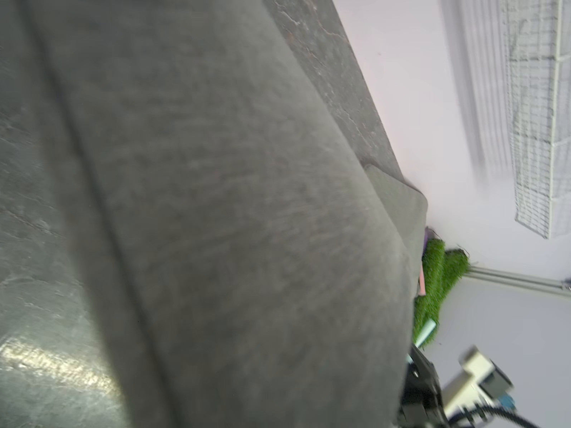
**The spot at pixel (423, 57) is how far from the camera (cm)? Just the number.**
47.0

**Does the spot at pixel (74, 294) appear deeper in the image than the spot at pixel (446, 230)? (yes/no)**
No.

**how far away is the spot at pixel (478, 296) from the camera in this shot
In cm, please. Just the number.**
81.8

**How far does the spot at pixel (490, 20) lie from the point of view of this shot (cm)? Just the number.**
38.1

